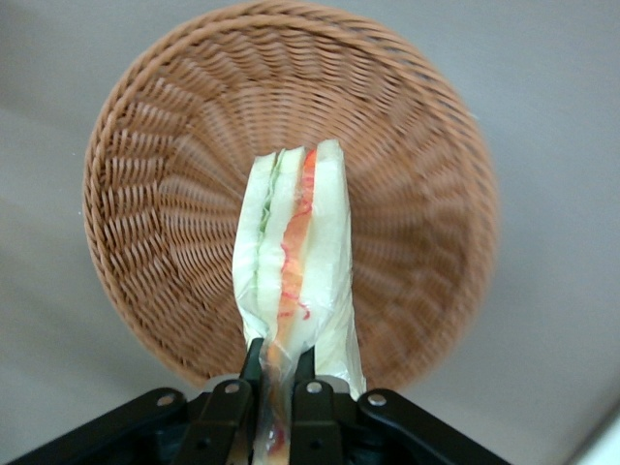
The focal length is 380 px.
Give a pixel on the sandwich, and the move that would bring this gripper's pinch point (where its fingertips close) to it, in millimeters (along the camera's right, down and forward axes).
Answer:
(295, 243), offset (5, -50, -8)

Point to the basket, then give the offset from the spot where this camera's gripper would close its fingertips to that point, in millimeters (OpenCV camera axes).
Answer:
(416, 193), offset (88, -85, 112)

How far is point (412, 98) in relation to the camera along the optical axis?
0.754 ft

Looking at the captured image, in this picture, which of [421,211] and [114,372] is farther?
[114,372]

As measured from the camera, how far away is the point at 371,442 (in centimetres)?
10.5

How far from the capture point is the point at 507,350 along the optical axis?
0.31 m

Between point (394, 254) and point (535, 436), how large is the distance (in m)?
0.21

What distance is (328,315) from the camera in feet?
0.47

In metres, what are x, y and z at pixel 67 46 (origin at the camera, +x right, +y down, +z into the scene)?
(-0.199, -0.155, 0.304)

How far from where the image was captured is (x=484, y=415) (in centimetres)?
33.3

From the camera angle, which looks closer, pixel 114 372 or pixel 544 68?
pixel 544 68

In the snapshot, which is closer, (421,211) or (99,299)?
(421,211)

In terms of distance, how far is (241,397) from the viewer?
0.11 metres

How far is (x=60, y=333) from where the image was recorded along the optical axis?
1.251ft

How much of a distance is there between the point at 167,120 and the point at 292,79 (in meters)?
0.10

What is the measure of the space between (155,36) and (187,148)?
90mm

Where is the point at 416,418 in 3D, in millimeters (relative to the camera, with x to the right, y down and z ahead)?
(28, 49, 101)

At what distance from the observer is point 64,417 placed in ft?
1.35

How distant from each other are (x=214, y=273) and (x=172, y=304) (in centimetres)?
4.5
